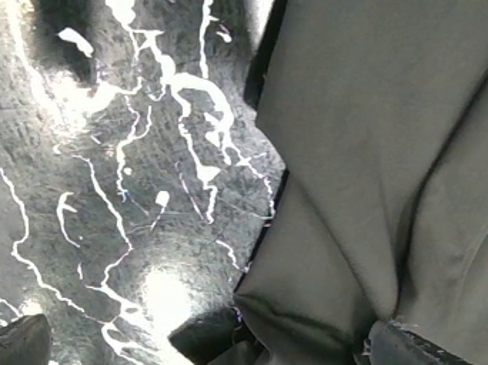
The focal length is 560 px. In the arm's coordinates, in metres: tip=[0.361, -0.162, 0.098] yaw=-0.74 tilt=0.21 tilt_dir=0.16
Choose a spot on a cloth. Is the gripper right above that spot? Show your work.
Cloth: pixel (465, 109)
Going straight down, the gripper lands at: (186, 162)
Error right in the picture: about 0.106 m
Error up in the picture: about 0.019 m
Picture right, in the arm's axes = (cos(yaw), sin(yaw)) = (cos(-0.74), sin(-0.74)) = (0.738, -0.674)
Picture up, in the arm's axes = (-sin(yaw), cos(yaw)) = (0.674, 0.738)
Move = error right * picture right + error up * picture up = 0.106 * (0.738, -0.674) + 0.019 * (0.674, 0.738) = (0.091, -0.057) m
Target = tip + move = (0.361, -0.162) + (0.091, -0.057) = (0.452, -0.219) m
Length of the move = sqrt(0.091^2 + (-0.057)^2) = 0.107 m
Lined up (within 0.02 m)? 0.107 >= 0.02, so no
